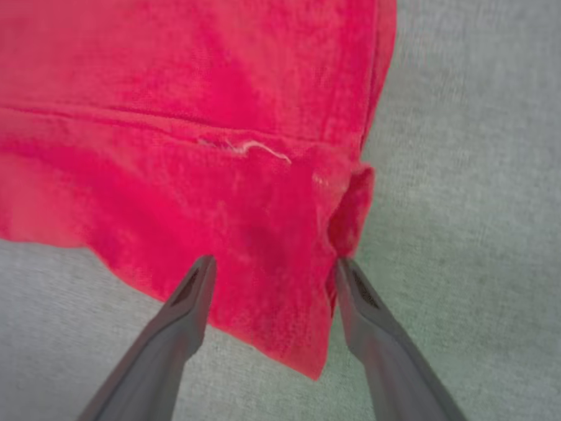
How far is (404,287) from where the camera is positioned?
0.450 feet

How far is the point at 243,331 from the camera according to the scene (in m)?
0.14

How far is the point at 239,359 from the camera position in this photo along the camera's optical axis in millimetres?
144

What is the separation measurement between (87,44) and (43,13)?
0.03 m

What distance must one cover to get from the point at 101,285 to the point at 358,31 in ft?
0.56

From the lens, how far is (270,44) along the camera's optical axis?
0.14 m

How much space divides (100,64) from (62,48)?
0.03 meters

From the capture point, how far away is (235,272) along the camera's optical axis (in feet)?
0.45

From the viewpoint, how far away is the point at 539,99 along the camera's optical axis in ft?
0.45

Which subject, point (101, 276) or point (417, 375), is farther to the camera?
point (101, 276)

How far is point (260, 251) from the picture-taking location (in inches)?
5.32

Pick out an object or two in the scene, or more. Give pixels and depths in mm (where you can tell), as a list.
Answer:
- garment [121,82]: 144 mm
- white thread [278,154]

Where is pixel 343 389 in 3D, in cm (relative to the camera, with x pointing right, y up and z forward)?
(2.9, -8.2, 14.0)

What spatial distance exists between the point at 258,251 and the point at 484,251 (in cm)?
9.9

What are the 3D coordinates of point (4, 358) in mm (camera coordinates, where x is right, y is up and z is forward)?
(-154, -83, 159)

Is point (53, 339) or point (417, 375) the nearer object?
point (417, 375)

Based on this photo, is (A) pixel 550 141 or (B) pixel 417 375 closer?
(B) pixel 417 375

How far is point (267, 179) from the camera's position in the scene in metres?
0.13
